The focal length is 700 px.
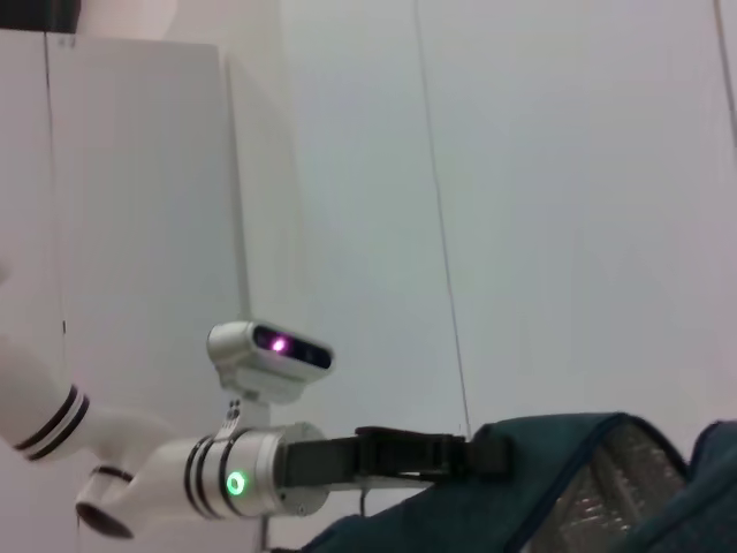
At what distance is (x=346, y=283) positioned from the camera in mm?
1018

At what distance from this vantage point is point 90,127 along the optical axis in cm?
140.0

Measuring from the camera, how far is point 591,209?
59.7cm

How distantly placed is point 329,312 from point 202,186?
534 millimetres

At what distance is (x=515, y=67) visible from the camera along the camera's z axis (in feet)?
2.205

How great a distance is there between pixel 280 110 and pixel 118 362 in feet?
1.864

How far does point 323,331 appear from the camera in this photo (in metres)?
1.099

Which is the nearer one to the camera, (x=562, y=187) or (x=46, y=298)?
(x=562, y=187)

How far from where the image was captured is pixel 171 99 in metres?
1.465

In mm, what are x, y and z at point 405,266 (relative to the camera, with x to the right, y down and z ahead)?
(37, -15, 868)

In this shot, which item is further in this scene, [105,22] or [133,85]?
[105,22]

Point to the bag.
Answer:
(553, 507)

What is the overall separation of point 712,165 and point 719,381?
155 mm

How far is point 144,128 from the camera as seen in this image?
1.435 meters

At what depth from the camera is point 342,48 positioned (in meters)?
0.989

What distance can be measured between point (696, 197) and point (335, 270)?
24.13 inches

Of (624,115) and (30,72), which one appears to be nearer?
(624,115)

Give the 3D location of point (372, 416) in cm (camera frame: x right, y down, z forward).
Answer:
(-0.5, 19.0, 96.3)
